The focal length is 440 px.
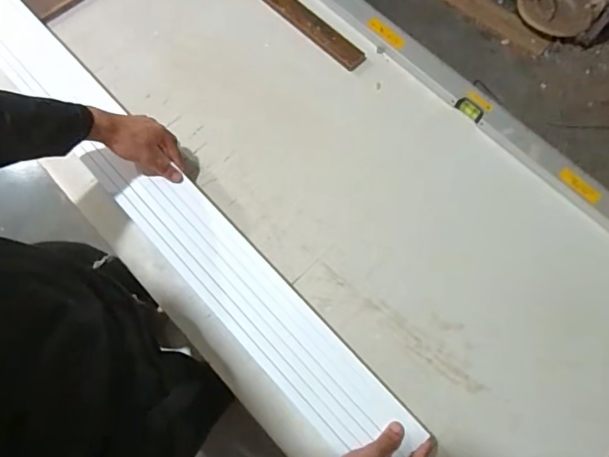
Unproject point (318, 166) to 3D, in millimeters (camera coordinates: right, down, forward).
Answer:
(24, -112, 790)

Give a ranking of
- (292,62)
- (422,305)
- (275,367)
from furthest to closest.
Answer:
(292,62)
(422,305)
(275,367)

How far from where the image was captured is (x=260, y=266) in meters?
0.668

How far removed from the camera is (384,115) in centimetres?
82.2

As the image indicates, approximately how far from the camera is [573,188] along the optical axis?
0.772m

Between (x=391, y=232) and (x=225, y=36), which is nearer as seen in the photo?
(x=391, y=232)

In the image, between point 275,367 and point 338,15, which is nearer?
point 275,367

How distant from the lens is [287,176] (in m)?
0.776

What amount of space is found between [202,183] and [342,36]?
15.73 inches

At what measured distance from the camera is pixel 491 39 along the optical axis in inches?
73.02

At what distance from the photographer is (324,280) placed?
721 millimetres

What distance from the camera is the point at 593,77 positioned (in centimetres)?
188.6

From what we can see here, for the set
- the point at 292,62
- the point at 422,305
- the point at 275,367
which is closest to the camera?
the point at 275,367

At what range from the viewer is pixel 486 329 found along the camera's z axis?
712 millimetres

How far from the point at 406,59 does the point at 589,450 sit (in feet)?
2.296

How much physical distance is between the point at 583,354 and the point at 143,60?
919 mm

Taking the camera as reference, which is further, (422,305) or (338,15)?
(338,15)

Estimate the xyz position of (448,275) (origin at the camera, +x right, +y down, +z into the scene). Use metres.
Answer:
(0.237, 0.078, 0.739)

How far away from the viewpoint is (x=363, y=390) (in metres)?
0.620

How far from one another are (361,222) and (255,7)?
491mm

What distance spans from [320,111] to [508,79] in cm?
130.8

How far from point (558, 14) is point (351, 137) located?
164.3 cm

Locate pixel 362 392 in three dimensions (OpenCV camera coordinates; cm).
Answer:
(8.0, 22.7, 61.9)
